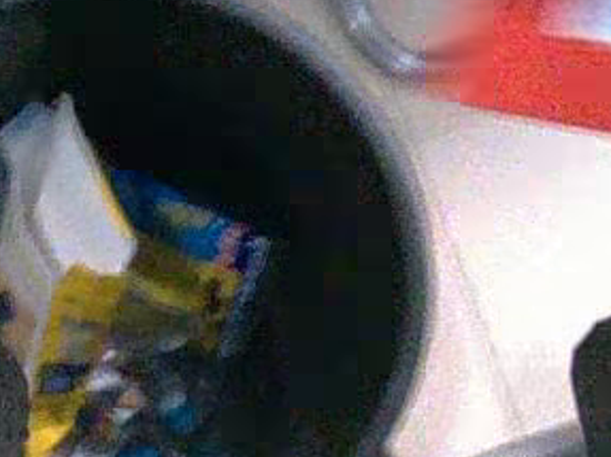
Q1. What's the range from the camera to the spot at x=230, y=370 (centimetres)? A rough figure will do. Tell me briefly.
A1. 54 centimeters or so.

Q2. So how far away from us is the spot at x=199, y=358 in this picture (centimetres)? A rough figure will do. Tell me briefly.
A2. Maybe 54 centimeters.

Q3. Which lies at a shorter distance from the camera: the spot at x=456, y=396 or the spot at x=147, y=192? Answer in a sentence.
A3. The spot at x=147, y=192 is nearer the lens.

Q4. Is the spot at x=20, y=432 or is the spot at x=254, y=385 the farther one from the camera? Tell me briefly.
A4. Farther: the spot at x=254, y=385

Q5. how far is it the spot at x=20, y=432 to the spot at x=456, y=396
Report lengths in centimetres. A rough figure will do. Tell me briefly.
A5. Just about 58 centimeters.

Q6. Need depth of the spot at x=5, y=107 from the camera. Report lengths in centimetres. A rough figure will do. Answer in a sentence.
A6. It's roughly 42 centimeters from the lens.

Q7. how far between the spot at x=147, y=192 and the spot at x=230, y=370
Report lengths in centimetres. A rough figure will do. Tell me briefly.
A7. 13 centimeters or so.

